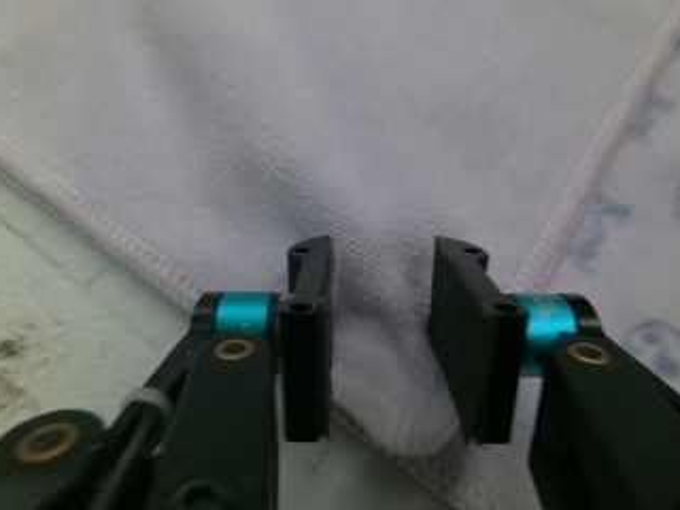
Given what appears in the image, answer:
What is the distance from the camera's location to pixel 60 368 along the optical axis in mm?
105

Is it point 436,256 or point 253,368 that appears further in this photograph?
point 436,256

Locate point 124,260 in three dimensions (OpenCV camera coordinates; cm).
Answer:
(-5.5, 0.1, 11.8)

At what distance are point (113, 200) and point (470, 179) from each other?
3.61 inches

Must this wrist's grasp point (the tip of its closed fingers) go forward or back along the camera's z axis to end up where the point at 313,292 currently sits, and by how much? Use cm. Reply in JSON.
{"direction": "back", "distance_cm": 3.6}

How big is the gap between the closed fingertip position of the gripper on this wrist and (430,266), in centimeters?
1.5

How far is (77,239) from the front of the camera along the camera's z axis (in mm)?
121

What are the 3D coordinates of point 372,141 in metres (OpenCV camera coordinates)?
(0.009, -0.033, 0.133)

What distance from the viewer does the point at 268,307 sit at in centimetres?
8.0

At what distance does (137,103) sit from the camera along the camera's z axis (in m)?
0.13

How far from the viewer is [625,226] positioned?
121mm

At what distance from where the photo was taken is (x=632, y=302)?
4.67 inches

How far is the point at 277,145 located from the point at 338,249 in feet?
0.11

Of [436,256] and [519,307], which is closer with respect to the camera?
[519,307]

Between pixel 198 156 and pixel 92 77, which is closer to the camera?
pixel 198 156

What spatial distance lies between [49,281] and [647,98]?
19.0 centimetres

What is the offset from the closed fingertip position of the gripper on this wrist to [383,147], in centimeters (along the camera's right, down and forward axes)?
(0.3, -3.8, 1.8)

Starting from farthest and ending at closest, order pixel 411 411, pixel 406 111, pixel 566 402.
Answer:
pixel 406 111 → pixel 411 411 → pixel 566 402

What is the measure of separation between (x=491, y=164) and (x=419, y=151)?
21 mm

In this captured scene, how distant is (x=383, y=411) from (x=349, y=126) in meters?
0.08

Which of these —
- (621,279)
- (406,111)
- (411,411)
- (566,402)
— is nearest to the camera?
(566,402)

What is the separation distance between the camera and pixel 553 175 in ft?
0.42

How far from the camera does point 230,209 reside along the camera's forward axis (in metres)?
0.11

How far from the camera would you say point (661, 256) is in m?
0.13

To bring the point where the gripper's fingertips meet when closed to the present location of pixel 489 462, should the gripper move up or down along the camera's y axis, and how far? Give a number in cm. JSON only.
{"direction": "down", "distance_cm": 3.1}

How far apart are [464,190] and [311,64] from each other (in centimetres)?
6.8

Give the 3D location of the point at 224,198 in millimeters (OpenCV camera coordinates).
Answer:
(-28, -14, 112)
